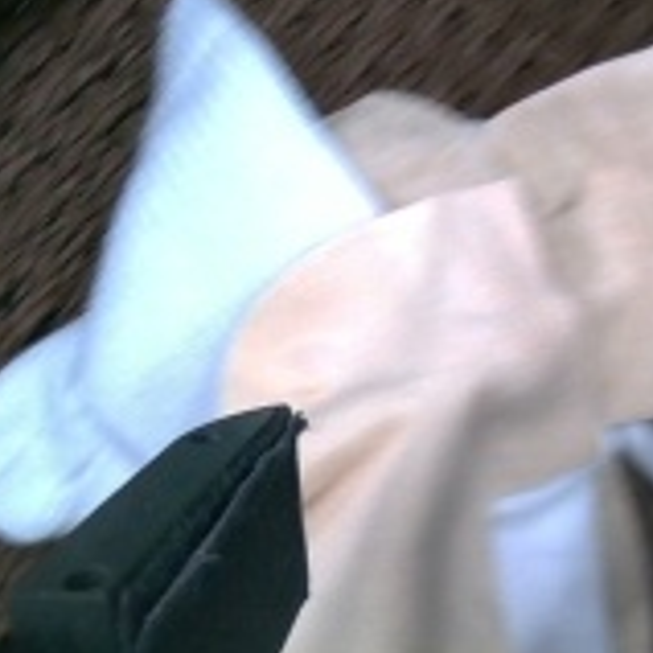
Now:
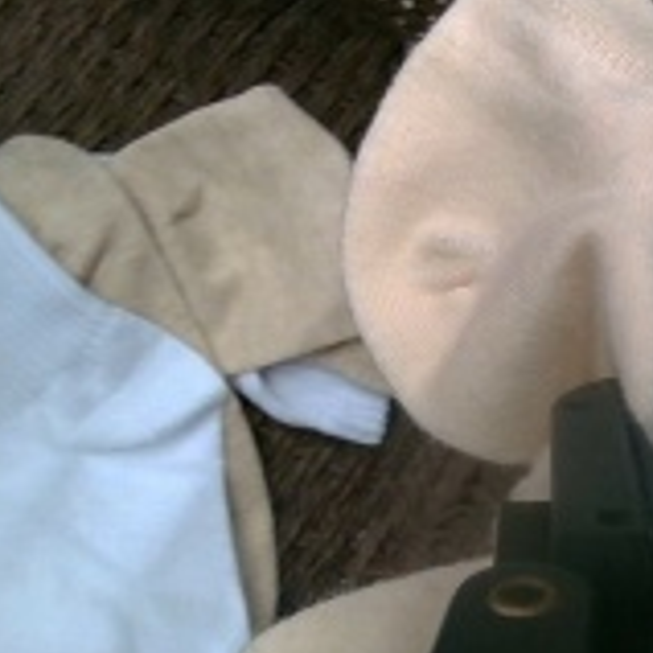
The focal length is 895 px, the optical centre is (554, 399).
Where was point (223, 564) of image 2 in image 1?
out of view
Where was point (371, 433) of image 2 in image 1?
out of view
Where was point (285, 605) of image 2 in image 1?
out of view
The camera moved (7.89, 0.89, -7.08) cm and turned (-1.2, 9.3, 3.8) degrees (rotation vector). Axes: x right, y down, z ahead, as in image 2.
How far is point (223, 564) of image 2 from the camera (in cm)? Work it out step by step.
Match in image 1: out of view, so can't triangulate
Estimated depth ~ 25.5 cm
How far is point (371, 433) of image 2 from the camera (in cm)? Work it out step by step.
Match in image 1: out of view, so can't triangulate
Estimated depth ~ 27.9 cm
